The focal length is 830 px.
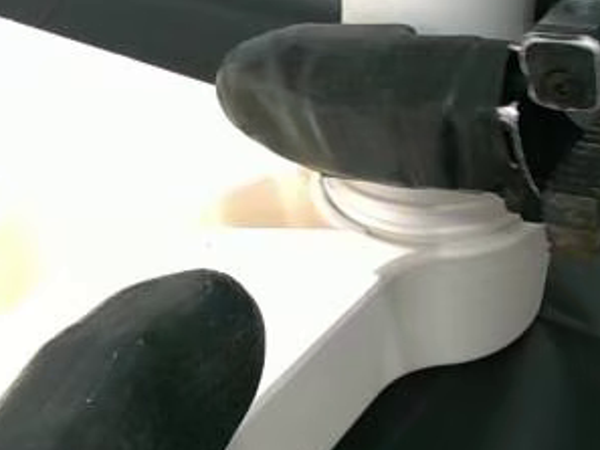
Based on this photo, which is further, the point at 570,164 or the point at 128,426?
the point at 570,164

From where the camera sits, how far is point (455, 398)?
17.8cm

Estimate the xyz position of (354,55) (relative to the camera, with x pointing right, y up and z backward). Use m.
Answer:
(0.008, 0.025, -0.123)

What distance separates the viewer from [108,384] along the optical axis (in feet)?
0.240

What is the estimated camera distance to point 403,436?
172mm

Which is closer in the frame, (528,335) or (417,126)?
(417,126)

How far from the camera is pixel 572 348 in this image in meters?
0.185

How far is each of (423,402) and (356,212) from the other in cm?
4.5

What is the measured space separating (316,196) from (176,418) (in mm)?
107

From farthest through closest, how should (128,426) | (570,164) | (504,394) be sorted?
(504,394), (570,164), (128,426)

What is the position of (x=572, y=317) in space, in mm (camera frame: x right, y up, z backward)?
(66, -23, -192)

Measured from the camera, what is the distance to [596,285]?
0.199 m

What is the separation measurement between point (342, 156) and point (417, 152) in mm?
15

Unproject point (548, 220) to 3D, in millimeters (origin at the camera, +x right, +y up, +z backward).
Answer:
(35, 1, -112)

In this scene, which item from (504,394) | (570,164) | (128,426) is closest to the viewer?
(128,426)

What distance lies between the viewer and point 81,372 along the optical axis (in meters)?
0.074

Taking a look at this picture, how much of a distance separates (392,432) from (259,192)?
0.067 m

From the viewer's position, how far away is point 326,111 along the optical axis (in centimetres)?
12.5

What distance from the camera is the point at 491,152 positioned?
0.370 feet

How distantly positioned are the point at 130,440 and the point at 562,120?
74 mm

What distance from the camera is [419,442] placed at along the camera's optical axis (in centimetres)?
17.0

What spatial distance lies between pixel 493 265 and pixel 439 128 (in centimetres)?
6.2

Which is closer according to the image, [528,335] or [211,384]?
[211,384]
